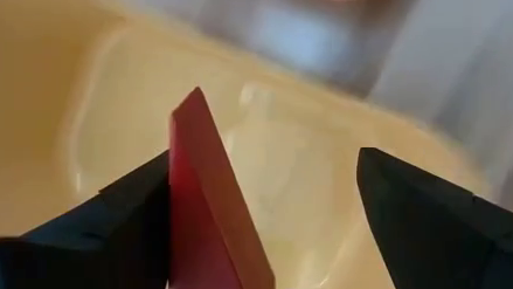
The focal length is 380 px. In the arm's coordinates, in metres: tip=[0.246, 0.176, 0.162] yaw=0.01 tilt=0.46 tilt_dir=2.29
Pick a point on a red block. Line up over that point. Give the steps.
Red block: at (215, 195)
Going straight down, the gripper lands at: (328, 126)
Offset right in the picture ≈ -0.007 m
Offset up in the picture ≈ -0.002 m
Picture right, in the arm's axes = (cos(yaw), sin(yaw)) = (cos(0.01), sin(0.01)) = (1.000, 0.010)
Picture up, in the arm's axes = (-sin(yaw), cos(yaw)) = (-0.010, 1.000)
Move = offset right × picture right + offset up × picture up = -0.007 × (1.000, 0.010) + (-0.002) × (-0.010, 1.000) = (-0.007, -0.002) m
Target = tip + move = (0.246, 0.176) + (-0.007, -0.002) = (0.239, 0.174) m
Distance to move = √((-0.007)² + (-0.002)²) = 0.007 m
Lined up to begin with (within 0.02 m)? 0.007 < 0.02, so yes
